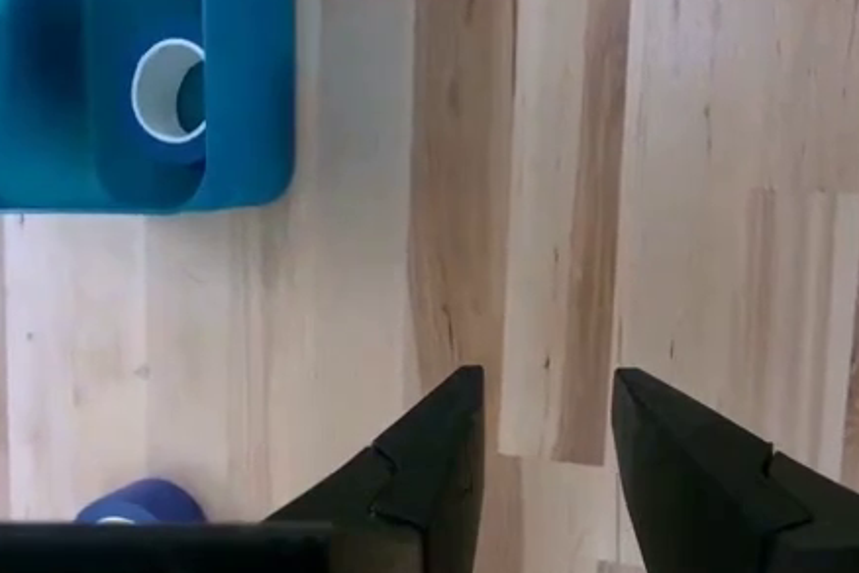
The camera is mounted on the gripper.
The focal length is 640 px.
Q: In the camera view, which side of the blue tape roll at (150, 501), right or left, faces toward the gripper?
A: right
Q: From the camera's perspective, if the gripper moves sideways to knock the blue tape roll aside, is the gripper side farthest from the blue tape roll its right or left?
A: right
